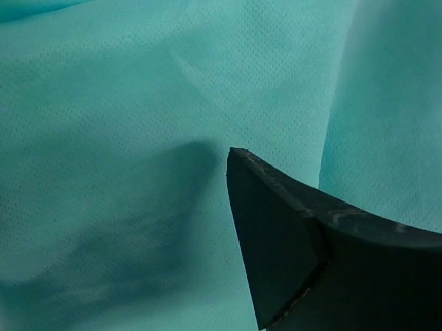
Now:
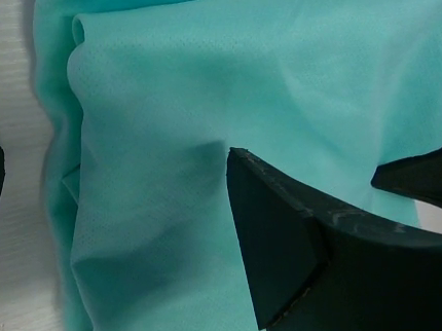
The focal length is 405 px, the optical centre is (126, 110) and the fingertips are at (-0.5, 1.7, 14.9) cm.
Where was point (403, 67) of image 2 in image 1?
[323, 49]
